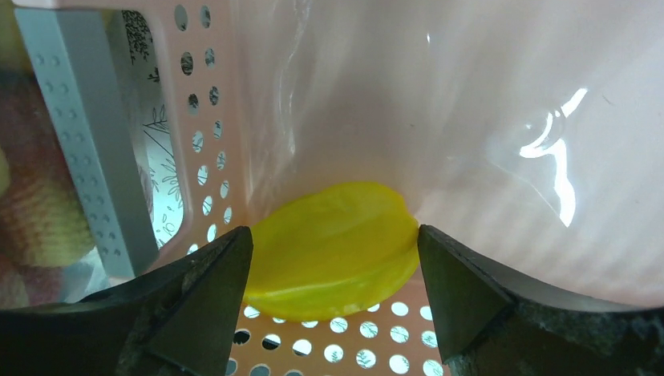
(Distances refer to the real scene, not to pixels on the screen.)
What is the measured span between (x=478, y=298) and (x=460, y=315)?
15mm

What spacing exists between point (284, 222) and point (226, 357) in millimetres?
68

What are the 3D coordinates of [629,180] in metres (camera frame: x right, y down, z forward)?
(0.132, -0.003, 0.151)

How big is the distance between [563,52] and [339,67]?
0.291ft

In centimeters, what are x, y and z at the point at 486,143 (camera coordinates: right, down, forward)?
(6.9, -2.0, 15.4)

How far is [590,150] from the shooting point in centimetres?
14.8

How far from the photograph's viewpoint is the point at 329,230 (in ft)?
0.53

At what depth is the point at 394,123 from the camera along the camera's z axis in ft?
0.51

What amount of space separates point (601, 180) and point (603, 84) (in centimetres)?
4.4

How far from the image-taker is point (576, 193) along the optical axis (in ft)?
0.52

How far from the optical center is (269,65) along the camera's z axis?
154mm

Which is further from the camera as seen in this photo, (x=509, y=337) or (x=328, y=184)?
(x=328, y=184)

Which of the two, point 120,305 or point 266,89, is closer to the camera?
point 120,305

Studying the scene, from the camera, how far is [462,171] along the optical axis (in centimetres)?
16.2

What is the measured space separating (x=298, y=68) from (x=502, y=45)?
0.08 m

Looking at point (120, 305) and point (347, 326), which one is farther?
point (347, 326)

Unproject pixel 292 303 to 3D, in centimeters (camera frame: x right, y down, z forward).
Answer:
(-1.7, 5.0, 14.9)

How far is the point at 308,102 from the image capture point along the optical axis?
0.521 ft

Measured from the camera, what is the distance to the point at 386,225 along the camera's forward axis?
0.521 feet

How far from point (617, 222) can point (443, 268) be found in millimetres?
109

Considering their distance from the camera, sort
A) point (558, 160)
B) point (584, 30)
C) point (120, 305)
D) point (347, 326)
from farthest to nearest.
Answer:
point (347, 326), point (558, 160), point (584, 30), point (120, 305)

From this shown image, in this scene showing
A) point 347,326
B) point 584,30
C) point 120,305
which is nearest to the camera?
point 120,305

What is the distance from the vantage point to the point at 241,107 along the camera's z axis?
16.5cm
